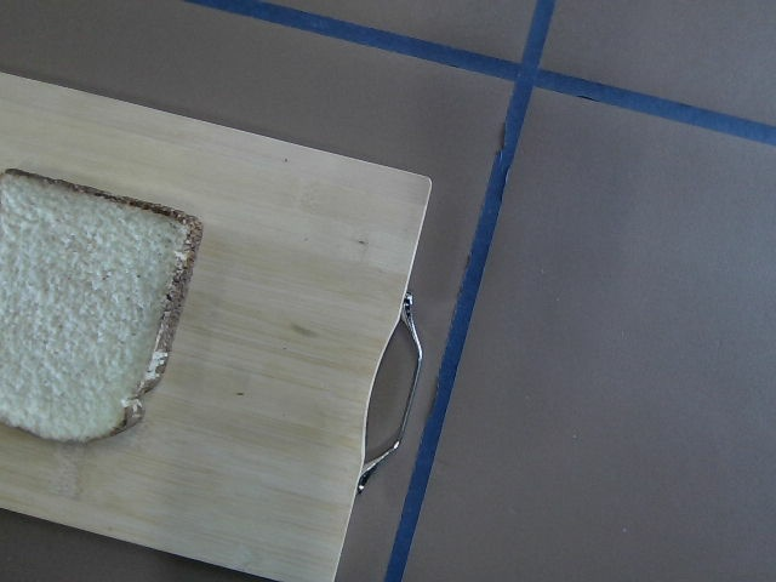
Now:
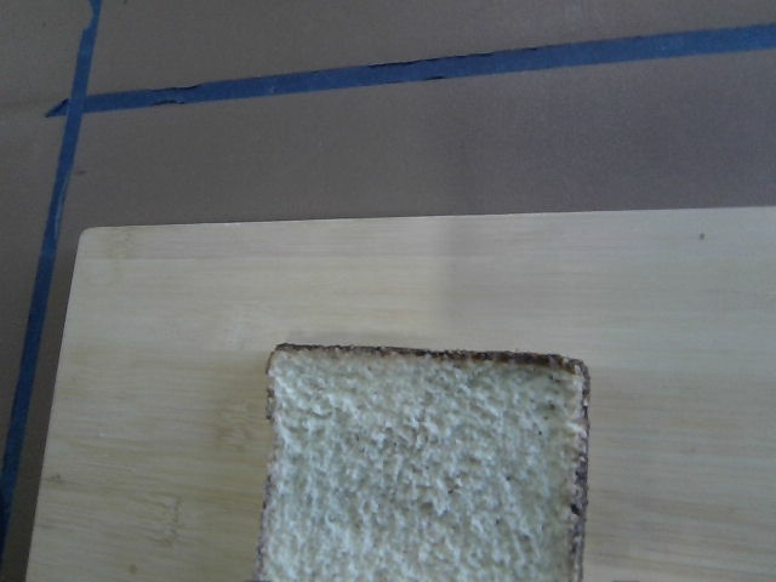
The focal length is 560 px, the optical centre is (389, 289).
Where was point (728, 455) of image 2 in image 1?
[265, 284]
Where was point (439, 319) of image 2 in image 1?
[124, 175]
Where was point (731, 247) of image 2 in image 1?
[301, 171]
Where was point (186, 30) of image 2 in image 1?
out of view
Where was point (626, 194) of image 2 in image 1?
[263, 120]
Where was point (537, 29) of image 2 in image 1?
out of view
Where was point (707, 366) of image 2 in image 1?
[268, 235]
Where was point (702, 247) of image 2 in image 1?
[286, 167]
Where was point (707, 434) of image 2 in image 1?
[258, 272]
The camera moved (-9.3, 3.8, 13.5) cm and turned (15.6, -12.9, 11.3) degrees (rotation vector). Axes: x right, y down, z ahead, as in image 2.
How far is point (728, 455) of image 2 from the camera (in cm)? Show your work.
Same point in image 1: (265, 284)
Lens distortion: small
Without the rotation = (265, 284) rotated by (-15.6, 12.9, -11.3) degrees = (407, 451)
Parallax in x = 407 - 728 = -321 px
Pixels from centre = 407 - 389 = 18 px
Depth = (focal length × move right - pixels from centre × move ahead) / parallax = (560 × (-9.3) - 18 × 13.5) / (-321) = (-5208 - 243) / (-321) = -5451 / (-321) = 17.0 cm
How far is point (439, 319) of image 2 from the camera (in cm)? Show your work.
Same point in image 1: (124, 175)
Lens distortion: small
Without the rotation = (124, 175) rotated by (-15.6, 12.9, -11.3) degrees = (266, 369)
Parallax in x = 266 - 439 = -173 px
Pixels from centre = 266 - 389 = -123 px
Depth = (focal length × move right - pixels from centre × move ahead) / parallax = (560 × (-9.3) - (-123) × 13.5) / (-173) = (-5208 - (-1660.5)) / (-173) = -3547.5 / (-173) = 20.5 cm
